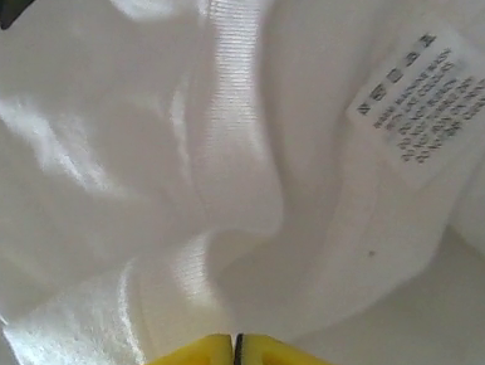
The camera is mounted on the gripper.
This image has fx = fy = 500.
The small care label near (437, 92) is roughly 2.9 centimeters across.
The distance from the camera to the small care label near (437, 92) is 10.6 centimeters.
